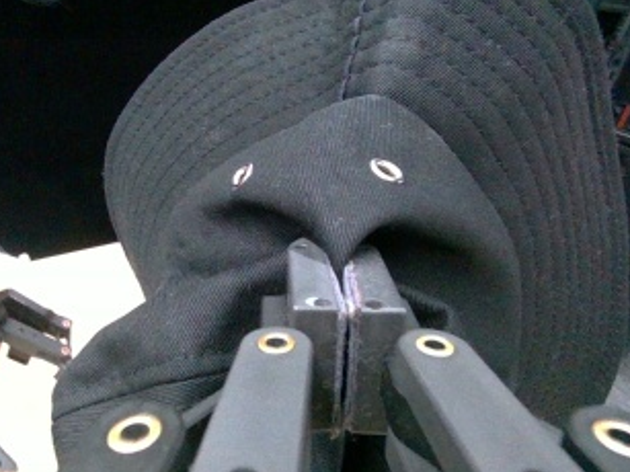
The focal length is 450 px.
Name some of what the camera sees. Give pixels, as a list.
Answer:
- hat (384, 126)

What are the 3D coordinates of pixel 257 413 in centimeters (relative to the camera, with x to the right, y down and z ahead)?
(-0.7, 2.3, 5.7)

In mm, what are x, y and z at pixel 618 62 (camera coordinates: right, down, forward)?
(1013, -581, 1561)

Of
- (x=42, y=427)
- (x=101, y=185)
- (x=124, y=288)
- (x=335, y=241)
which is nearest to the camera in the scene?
(x=335, y=241)

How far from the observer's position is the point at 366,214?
3.79 inches

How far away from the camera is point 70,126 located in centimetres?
107.1

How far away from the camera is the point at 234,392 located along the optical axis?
60mm

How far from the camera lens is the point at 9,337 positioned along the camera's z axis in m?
0.299

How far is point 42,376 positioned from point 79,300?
11.1cm

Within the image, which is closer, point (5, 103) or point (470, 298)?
point (470, 298)

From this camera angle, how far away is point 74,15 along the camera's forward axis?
3.164ft

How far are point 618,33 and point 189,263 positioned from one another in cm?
186.9

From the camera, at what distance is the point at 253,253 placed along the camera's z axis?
10.6 centimetres

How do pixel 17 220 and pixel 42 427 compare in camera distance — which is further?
pixel 17 220

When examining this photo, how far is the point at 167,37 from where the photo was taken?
1104 mm

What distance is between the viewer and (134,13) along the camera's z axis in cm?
103.4

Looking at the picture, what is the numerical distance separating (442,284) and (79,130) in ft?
3.908

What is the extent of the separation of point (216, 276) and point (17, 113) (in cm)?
115.0
